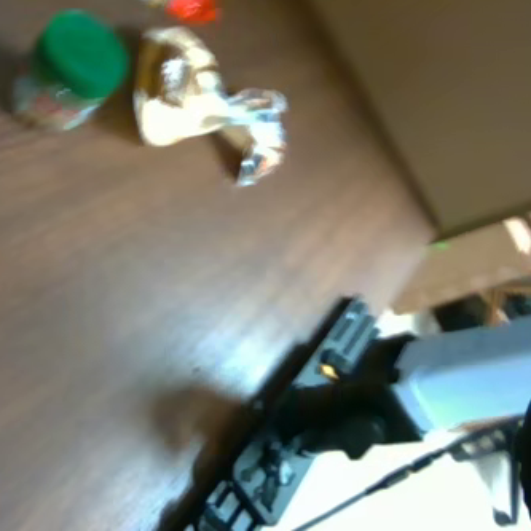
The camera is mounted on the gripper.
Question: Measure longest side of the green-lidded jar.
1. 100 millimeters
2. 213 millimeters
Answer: 1

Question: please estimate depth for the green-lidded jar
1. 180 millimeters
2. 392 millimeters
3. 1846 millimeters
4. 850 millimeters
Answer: 2

